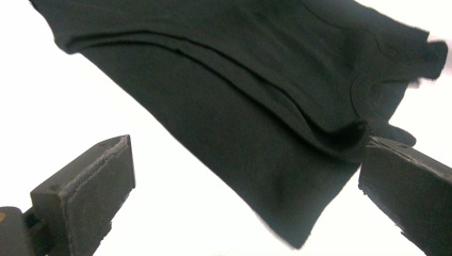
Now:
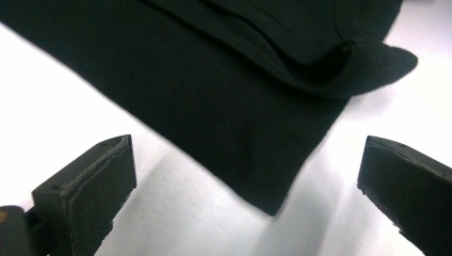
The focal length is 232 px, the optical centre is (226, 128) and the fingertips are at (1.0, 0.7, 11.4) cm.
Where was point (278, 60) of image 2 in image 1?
[306, 125]
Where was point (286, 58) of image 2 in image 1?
[313, 125]
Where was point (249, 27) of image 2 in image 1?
[285, 96]
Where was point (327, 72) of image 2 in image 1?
[346, 140]
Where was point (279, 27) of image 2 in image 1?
[308, 99]
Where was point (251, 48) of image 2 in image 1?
[286, 113]
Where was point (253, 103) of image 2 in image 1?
[285, 157]
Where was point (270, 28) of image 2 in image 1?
[301, 99]
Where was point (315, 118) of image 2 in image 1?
[333, 175]
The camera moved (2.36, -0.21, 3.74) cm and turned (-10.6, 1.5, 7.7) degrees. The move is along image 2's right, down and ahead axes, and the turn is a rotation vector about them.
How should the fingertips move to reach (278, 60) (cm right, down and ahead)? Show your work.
Same point in image 1: (306, 125)
Lens distortion: small
Without the rotation = (306, 125) rotated by (10.6, -1.5, -7.7) degrees = (297, 71)
Shift in x = 297 − 278 = 19 px
Pixels from centre = 297 − 226 = 71 px
Depth = (focal length × move right − pixels from centre × move ahead) / shift = (232 × 2.36 − 71 × 3.74) / 19 = (547.52 − 265.54) / 19 = 281.98 / 19 = 14.8 cm
Right of the camera = (x − centre x) × depth / focal length = (278 − 226) × 14.8 / 232 = 3.3 cm
Down from the camera = (y − centre y) × depth / focal length = (60 − 128) × 14.8 / 232 = -4.3 cm
From the fingertips = (right, down, depth) − fingertips = (3.3, -4.3, 14.8) − (1.0, 0.7, 11.4) = (2.3, -5.0, 3.4) cm
Is that point where the fingertips would close? no
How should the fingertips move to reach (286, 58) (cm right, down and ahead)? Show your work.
Same point in image 1: (313, 125)
Lens distortion: small
Without the rotation = (313, 125) rotated by (10.6, -1.5, -7.7) degrees = (304, 70)
Shift in x = 304 − 286 = 18 px
Pixels from centre = 304 − 226 = 78 px
Depth = (focal length × move right − pixels from centre × move ahead) / shift = (232 × 2.36 − 78 × 3.74) / 18 = (547.52 − 291.72) / 18 = 255.8 / 18 = 14.2 cm
Right of the camera = (x − centre x) × depth / focal length = (286 − 226) × 14.2 / 232 = 3.7 cm
Down from the camera = (y − centre y) × depth / focal length = (58 − 128) × 14.2 / 232 = -4.3 cm
From the fingertips = (right, down, depth) − fingertips = (3.7, -4.3, 14.2) − (1.0, 0.7, 11.4) = (2.7, -5.0, 2.8) cm
Is that point where the fingertips would close? no
